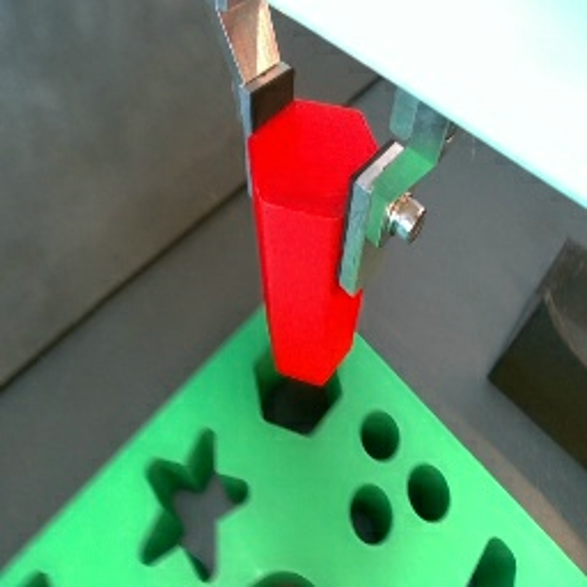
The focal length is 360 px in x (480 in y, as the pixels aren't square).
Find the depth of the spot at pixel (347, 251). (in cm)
12.2 cm
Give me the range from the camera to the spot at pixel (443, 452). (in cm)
19.0 cm
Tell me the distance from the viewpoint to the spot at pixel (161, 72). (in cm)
30.3 cm
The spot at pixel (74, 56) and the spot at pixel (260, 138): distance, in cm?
21.5 cm
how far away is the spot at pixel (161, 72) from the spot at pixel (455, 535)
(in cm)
32.5 cm
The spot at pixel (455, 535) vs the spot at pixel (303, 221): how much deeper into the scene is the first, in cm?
5.2 cm
